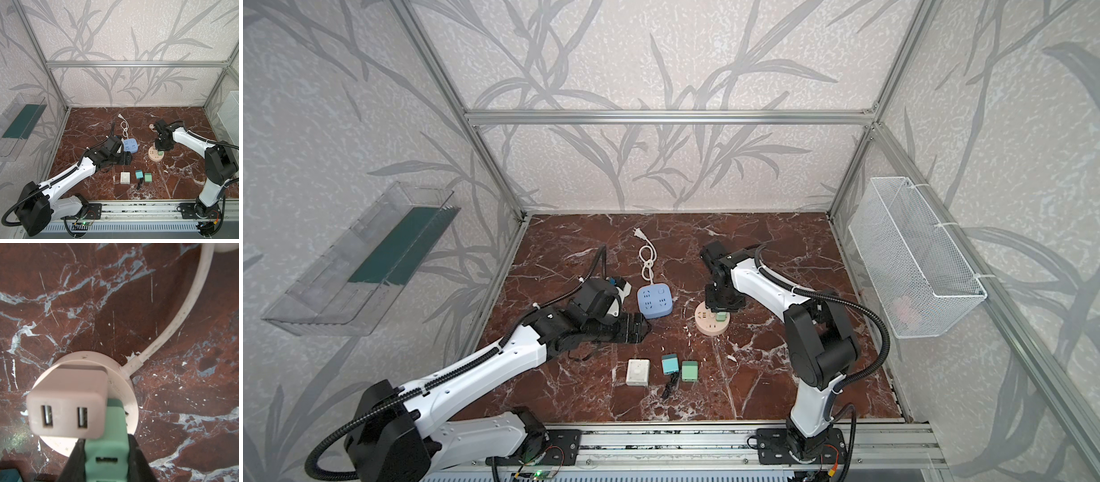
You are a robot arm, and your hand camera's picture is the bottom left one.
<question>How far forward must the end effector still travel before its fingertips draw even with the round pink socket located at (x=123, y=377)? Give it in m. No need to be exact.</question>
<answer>Looks like 0.03 m.</answer>
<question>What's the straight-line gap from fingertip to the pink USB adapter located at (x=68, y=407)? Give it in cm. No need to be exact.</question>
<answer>About 4 cm.</answer>
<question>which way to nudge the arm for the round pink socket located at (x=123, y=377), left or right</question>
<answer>I'm going with right.</answer>
